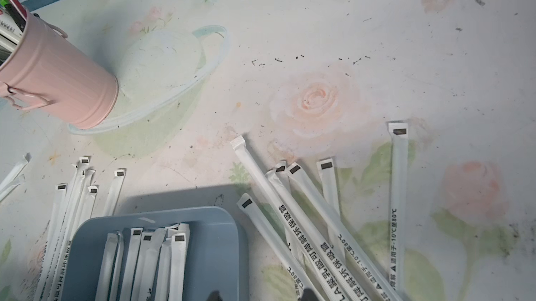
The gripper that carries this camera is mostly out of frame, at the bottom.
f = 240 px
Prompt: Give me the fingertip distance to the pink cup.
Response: 34.2 centimeters

